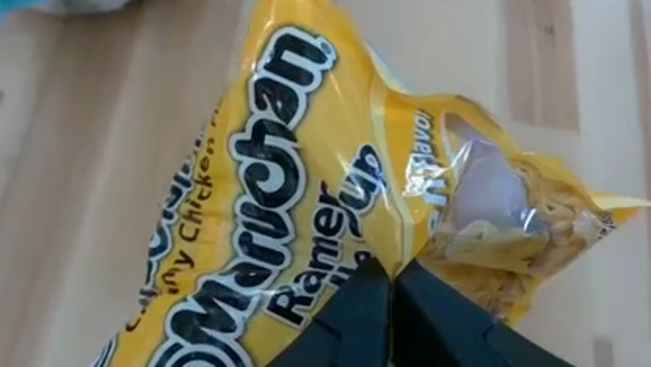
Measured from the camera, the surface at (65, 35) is 24.3 centimeters away.
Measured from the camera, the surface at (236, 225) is 11.5 centimeters away.
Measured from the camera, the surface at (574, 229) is 12.0 centimeters away.
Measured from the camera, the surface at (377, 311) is 7.8 centimeters away.
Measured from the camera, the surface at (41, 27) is 24.3 centimeters away.
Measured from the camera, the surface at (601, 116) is 26.1 centimeters away.
